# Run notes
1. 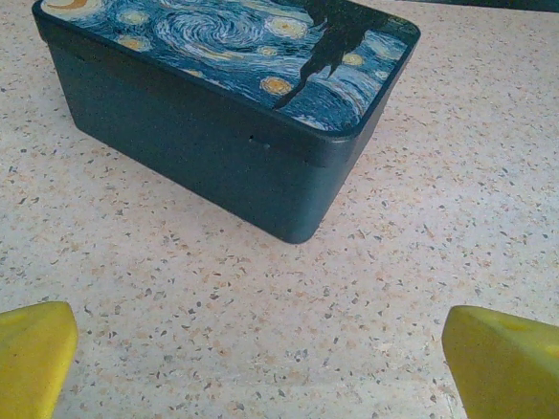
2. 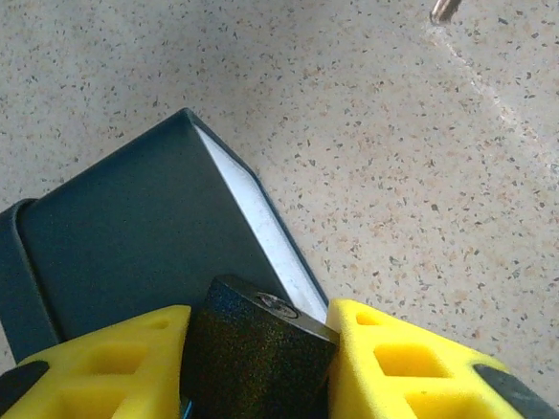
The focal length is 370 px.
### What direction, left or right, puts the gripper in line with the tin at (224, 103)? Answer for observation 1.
The tin at (224, 103)? left.

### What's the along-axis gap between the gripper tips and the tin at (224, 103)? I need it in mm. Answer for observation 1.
84 millimetres in the pointing direction.

